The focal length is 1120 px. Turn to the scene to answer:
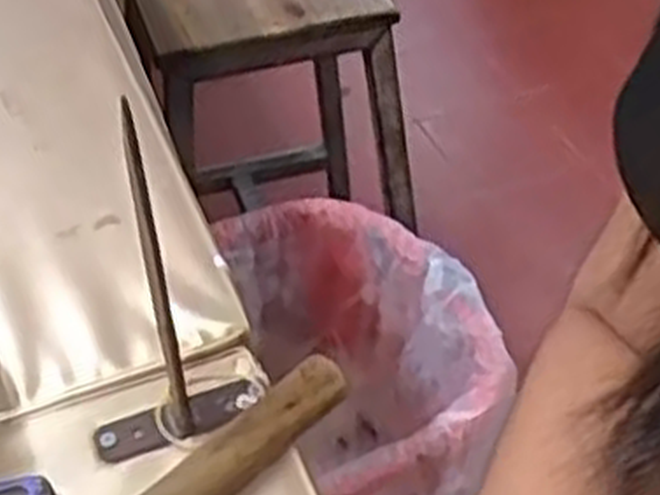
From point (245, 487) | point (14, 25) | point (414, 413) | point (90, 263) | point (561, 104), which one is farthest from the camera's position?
point (561, 104)

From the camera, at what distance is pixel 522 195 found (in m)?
1.79

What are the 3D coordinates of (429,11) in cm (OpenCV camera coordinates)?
(17.6, -41.6, 196.6)

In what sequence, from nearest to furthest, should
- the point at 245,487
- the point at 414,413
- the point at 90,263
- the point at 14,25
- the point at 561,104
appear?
the point at 245,487
the point at 90,263
the point at 14,25
the point at 414,413
the point at 561,104

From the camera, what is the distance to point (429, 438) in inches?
37.43

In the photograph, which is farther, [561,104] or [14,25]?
[561,104]

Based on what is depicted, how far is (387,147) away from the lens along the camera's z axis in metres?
1.26

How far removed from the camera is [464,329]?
103.6 centimetres

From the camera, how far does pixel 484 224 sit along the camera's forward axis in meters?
1.74

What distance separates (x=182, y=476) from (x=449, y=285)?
0.62 meters

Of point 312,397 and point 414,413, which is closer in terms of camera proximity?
point 312,397

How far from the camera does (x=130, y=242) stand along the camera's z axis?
600 millimetres

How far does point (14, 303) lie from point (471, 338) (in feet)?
1.78

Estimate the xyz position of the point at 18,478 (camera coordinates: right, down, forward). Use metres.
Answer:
(-0.135, 0.100, 0.485)

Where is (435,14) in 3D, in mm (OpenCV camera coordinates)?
(185, -410, 1966)

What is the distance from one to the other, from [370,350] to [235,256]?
17.8cm

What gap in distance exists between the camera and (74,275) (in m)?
0.58

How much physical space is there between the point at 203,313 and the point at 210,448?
0.09 meters

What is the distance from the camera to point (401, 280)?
1145 millimetres

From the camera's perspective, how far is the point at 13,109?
69.9 cm

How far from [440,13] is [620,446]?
173.4cm

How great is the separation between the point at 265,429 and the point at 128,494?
0.07 metres

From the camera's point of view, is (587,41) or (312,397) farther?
(587,41)
